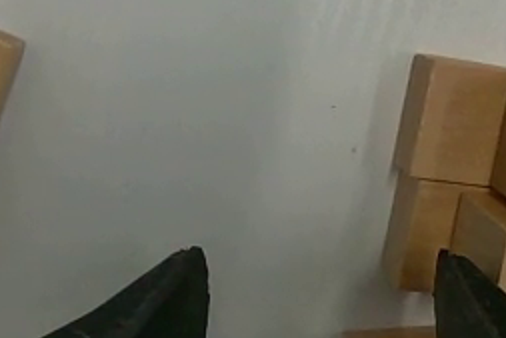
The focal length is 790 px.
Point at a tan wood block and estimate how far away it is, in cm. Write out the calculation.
Position in the image: (423, 211)
Edges: (421, 291), (442, 183)
Apparent size = √((442 − 421)² + (291 − 183)²) = 110 px
True size ≈ 2.4 cm
Distance = focal length × true size ÷ apparent size = 790 × 2.4 ÷ 110 = 17.2 cm
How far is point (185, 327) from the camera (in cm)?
13.4
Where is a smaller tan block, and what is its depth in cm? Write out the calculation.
Position in the image: (455, 105)
Edges: (440, 178), (463, 60)
Apparent size = √((463 − 440)² + (178 − 60)²) = 120 px
True size ≈ 2.4 cm
Distance = focal length × true size ÷ apparent size = 790 × 2.4 ÷ 120 = 15.8 cm
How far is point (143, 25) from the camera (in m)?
0.153
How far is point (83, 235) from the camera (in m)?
0.160
